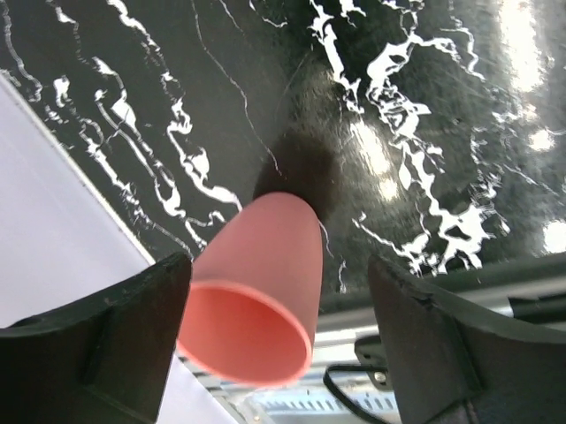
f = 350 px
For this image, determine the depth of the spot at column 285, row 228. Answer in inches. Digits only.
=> 7.8
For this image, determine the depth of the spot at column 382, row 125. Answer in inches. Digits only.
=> 7.9
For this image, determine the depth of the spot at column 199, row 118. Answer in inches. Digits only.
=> 8.9
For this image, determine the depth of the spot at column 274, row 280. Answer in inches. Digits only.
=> 6.3
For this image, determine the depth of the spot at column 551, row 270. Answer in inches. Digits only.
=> 9.0
